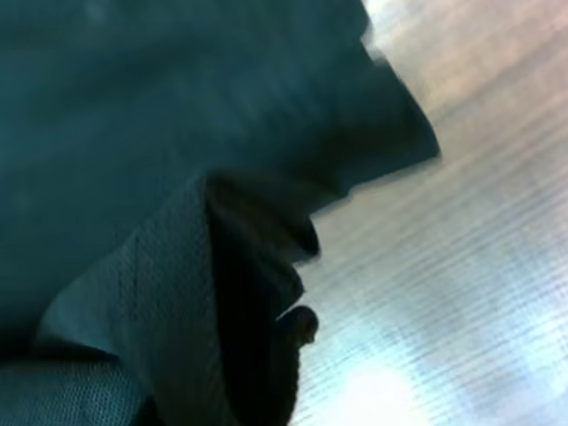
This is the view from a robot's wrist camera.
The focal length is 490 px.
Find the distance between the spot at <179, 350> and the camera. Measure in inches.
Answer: 3.3 in.
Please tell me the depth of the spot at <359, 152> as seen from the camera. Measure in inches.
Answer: 6.2 in.
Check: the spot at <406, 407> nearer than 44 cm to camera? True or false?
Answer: True.
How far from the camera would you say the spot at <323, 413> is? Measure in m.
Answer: 0.185 m.
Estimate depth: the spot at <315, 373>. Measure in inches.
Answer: 7.1 in.
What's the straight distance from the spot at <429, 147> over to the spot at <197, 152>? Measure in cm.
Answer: 7.1 cm.
